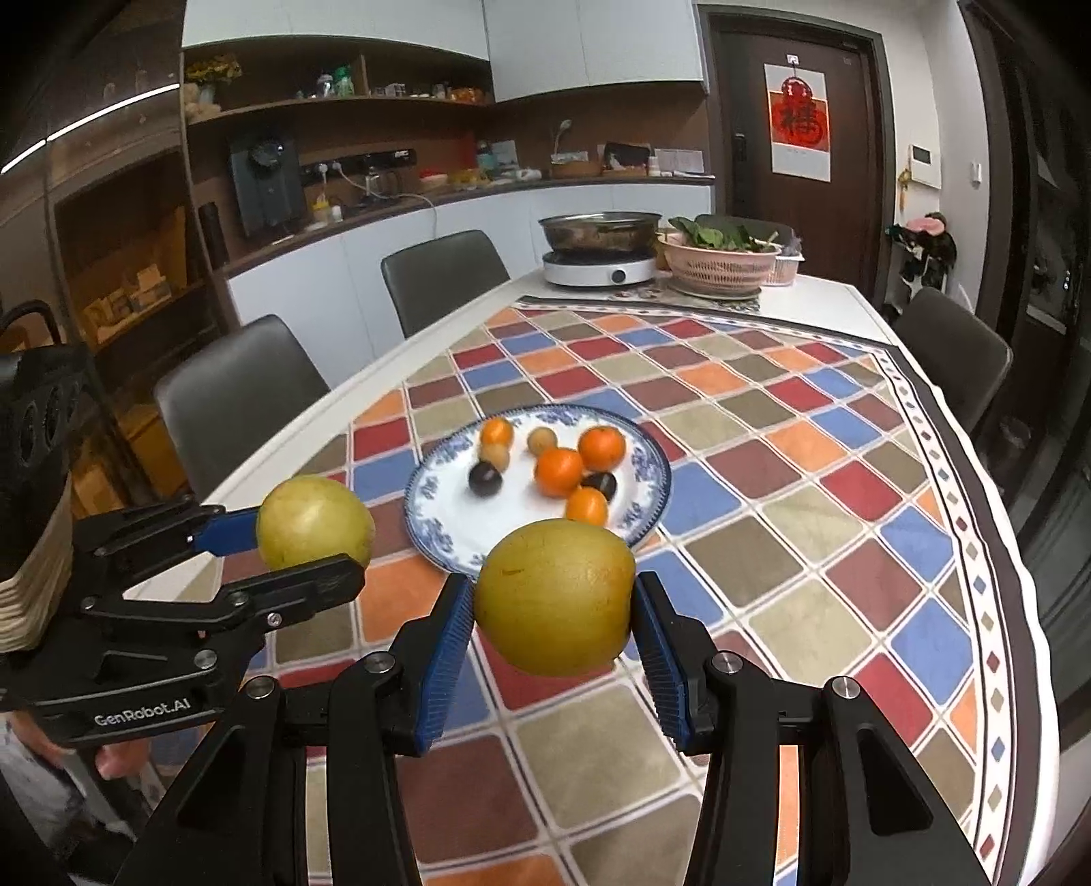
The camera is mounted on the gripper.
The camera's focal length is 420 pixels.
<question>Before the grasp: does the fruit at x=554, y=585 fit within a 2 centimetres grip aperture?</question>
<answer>No</answer>
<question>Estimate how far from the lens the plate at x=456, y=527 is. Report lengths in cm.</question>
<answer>Roughly 31.5 centimetres</answer>
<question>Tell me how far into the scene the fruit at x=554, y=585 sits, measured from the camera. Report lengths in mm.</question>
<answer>Roughly 102 millimetres</answer>
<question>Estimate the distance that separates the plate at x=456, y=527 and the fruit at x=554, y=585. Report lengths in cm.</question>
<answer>Roughly 22.6 centimetres</answer>
